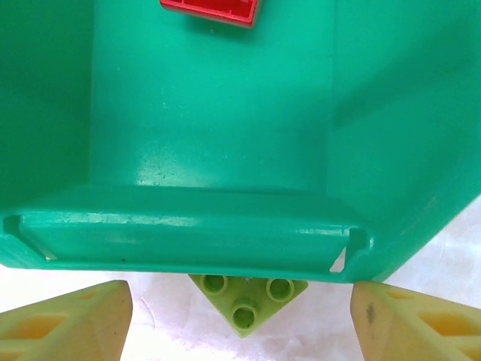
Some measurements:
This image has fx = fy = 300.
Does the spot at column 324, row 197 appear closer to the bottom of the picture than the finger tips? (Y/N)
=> N.
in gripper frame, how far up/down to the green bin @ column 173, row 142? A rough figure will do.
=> You'd move 4cm up.
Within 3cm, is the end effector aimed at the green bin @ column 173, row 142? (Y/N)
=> N
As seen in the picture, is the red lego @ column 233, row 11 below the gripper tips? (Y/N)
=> N.
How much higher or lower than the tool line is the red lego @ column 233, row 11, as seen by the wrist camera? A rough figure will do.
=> That's 8cm up, gripper frame.
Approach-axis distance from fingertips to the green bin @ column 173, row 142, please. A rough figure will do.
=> 5cm along the approach axis.
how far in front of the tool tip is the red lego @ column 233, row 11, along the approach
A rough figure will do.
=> About 5cm along the axis.
